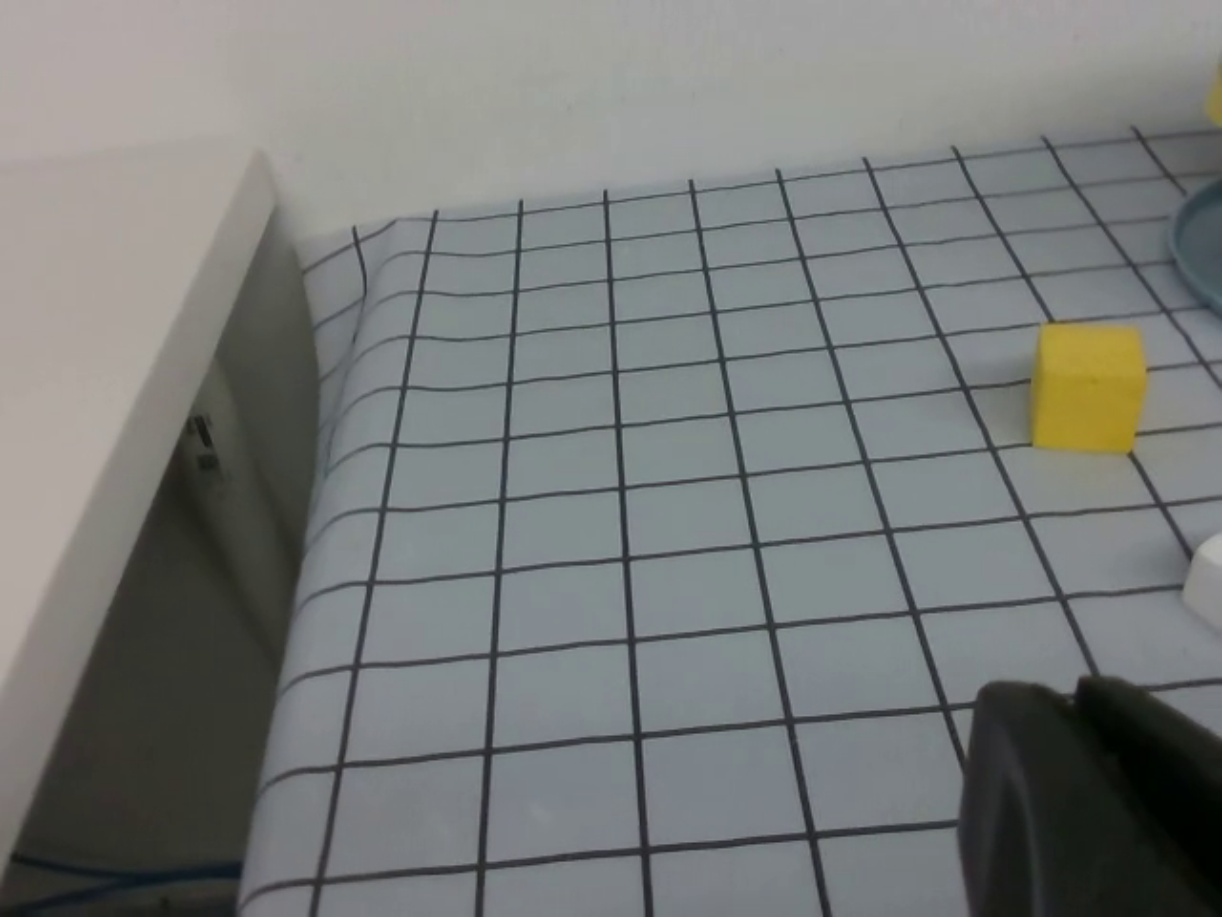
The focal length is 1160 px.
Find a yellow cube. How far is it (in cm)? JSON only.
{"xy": [1087, 384], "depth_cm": 45.0}
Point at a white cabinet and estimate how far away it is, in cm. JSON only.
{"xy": [94, 440], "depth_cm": 46.4}
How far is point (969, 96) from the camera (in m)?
0.673
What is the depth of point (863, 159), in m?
0.696
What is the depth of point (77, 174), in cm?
66.7
